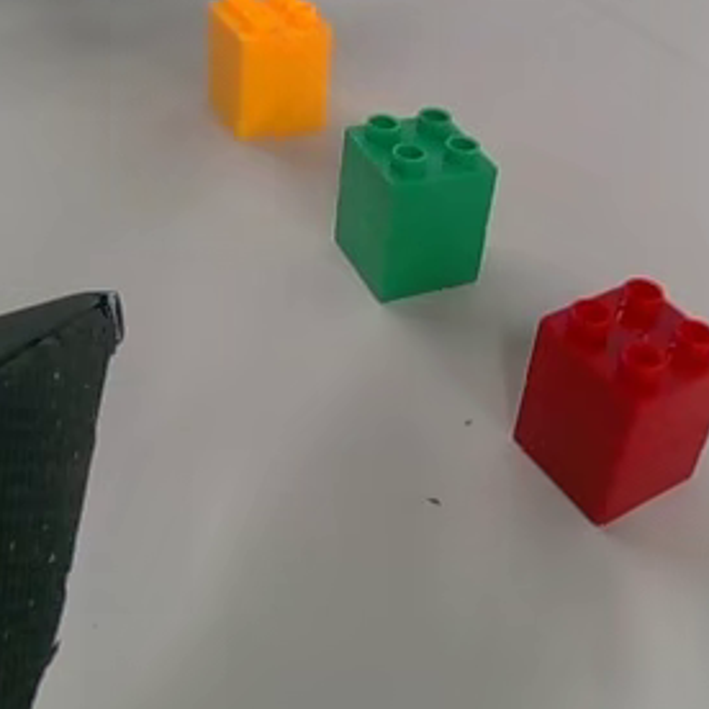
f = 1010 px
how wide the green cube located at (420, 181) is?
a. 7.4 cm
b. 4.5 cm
b. 4.5 cm

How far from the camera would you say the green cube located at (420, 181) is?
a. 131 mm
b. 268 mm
b. 268 mm

